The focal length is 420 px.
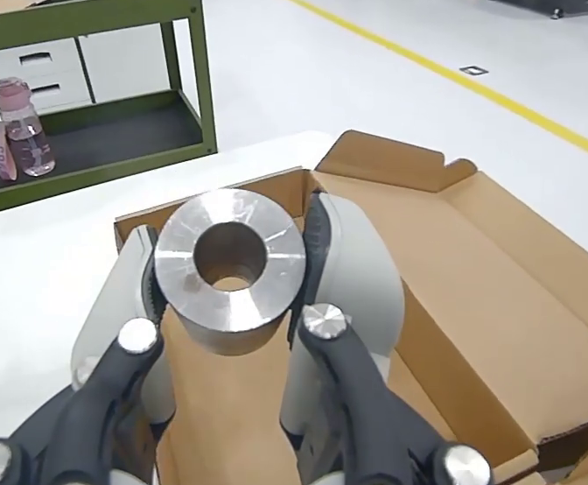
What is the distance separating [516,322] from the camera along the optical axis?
0.35 metres

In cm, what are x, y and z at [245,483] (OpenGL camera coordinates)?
(-3.5, -17.0, -29.4)

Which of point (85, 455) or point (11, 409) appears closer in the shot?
point (85, 455)

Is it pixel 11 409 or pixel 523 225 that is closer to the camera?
pixel 11 409

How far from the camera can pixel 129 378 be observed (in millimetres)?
78

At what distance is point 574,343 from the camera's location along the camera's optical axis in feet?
1.25

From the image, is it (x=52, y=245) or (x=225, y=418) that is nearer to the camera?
(x=225, y=418)

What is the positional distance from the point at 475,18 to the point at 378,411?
12.709ft

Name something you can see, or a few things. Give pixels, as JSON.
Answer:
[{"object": "metal ring", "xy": [269, 249]}]

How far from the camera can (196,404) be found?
334 mm

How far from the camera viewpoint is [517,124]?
197.9cm

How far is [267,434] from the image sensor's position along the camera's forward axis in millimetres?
319

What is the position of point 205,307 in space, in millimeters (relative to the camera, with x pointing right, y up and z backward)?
(-22, -16, -101)

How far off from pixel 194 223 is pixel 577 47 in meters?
3.54

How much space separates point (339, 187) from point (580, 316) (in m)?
0.26

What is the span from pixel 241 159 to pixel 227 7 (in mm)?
3479

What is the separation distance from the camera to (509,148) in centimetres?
181.8

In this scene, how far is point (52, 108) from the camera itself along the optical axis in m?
1.72
